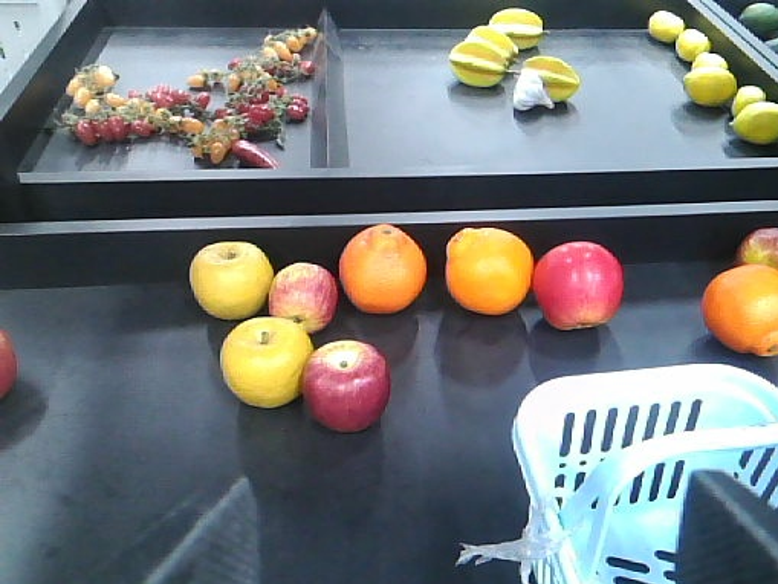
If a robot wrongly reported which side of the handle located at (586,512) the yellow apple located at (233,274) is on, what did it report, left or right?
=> Right.
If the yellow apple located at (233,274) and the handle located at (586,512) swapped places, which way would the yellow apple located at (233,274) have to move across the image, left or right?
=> Right.
